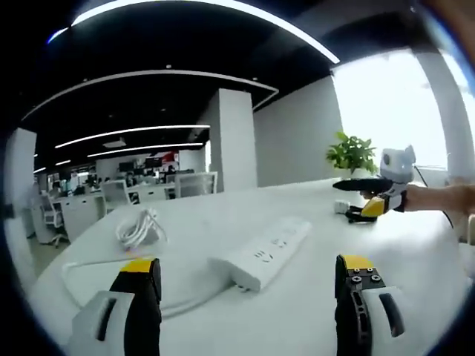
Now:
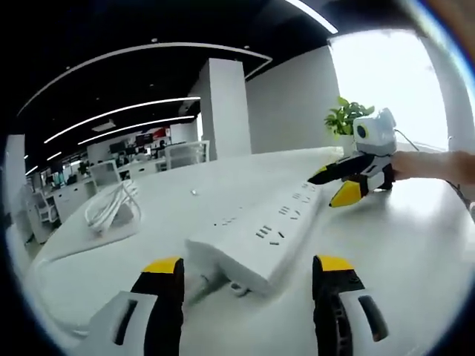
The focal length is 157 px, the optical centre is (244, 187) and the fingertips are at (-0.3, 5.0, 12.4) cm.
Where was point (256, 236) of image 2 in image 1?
[254, 256]
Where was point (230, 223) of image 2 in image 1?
[239, 247]
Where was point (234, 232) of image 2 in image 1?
[241, 253]
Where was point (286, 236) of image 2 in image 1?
[275, 257]
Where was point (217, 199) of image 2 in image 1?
[228, 229]
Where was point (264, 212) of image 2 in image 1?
[262, 241]
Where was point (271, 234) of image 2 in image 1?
[264, 256]
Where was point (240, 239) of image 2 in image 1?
[244, 256]
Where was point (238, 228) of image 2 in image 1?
[244, 249]
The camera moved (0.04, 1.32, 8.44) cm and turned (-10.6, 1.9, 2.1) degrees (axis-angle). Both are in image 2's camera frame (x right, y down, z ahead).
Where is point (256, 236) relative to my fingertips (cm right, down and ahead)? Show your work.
In image 1: (254, 256)
Lens distortion: too large to triangulate
Estimated depth ≈ 13.1 cm
Right of the camera ≈ 1.0 cm
Down from the camera ≈ 4.3 cm
Offset = (right, down, depth) - fingertips = (1.0, 4.3, 13.1) - (-0.3, 5.0, 12.4) = (1.3, -0.7, 0.7) cm
Is that point where the fingertips would close? maybe
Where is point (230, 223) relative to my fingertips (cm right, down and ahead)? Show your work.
In image 1: (239, 247)
Lens distortion: small
Without the rotation = (239, 247) rotated by (10.6, -1.9, -2.1) degrees = (236, 216)
Shift in y = 216 - 223 = -7 px, too small to triangulate
Estimated depth ≈ 14.5 cm
Right of the camera = (x - centre x) · depth / focal length = (230 - 244) · 14.5 / 157 = -1.3 cm
Down from the camera = (y - centre y) · depth / focal length = (223 - 187) · 14.5 / 157 = 3.3 cm
Offset = (right, down, depth) - fingertips = (-1.3, 3.3, 14.5) - (-0.3, 5.0, 12.4) = (-1.0, -1.7, 2.1) cm
Is that point where the fingertips would close? no
